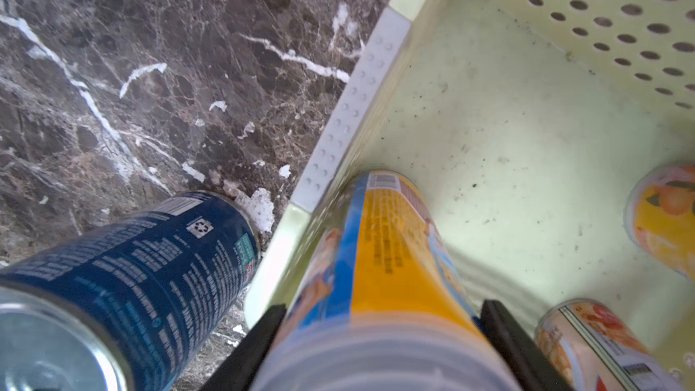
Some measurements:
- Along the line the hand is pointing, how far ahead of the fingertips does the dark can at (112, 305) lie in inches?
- 0.3 inches
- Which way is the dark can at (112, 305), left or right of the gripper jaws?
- left
